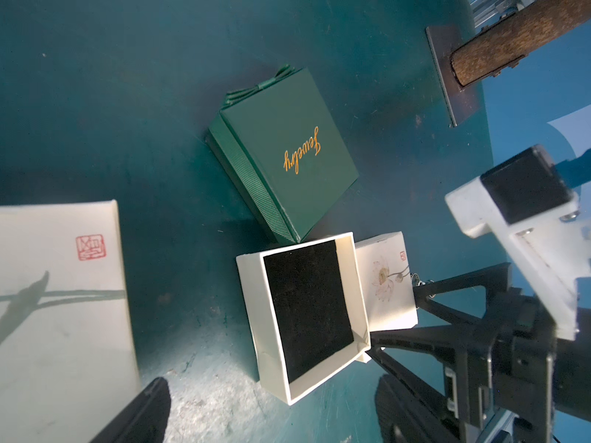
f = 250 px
Is the closed green jewelry box at (291, 153) further left than the gripper is? Reply YES or NO. NO.
Is the cream lift-off lid box at (306, 303) further left than the gripper is? Reply YES or NO. NO.
Is the red seal at (91, 247) further left than the gripper is? Reply YES or NO. YES.
After going 2 in forward, am I still short of the closed green jewelry box at (291, 153)? Reply YES or NO. YES.
what depth is the red seal at (91, 247) at 3.7 in.
